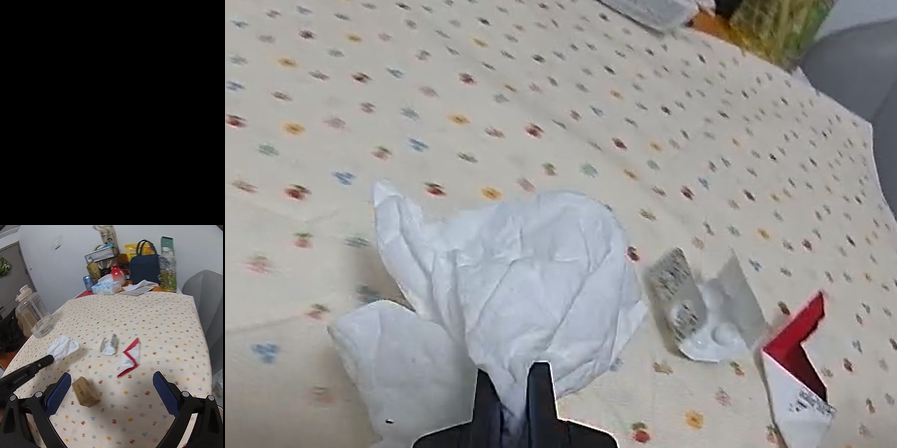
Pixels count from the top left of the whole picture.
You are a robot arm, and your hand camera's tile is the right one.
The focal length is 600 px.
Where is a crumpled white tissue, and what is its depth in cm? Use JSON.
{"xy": [509, 291], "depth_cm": 12.9}
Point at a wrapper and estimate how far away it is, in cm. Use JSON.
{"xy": [798, 389], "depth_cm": 22.5}
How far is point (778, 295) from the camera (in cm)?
27.8
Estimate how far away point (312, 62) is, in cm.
27.4
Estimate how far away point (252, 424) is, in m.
0.150
